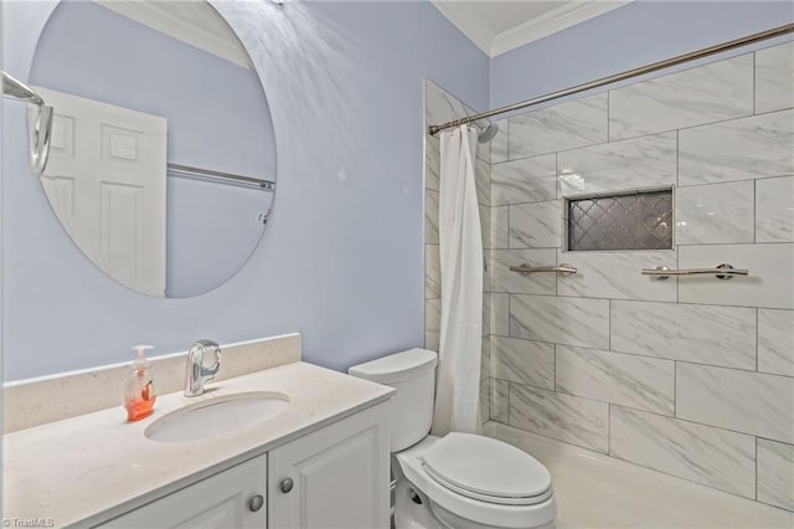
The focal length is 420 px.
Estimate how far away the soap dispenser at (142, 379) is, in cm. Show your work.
Opposite edges: (140, 345), (140, 420)
Physical size ≈ 18.9 cm
Size in pixels = 420 - 345 = 75 px
Depth = focal length * physical size / size in pixels = 420 * 18.9 / 75 = 105.8 cm
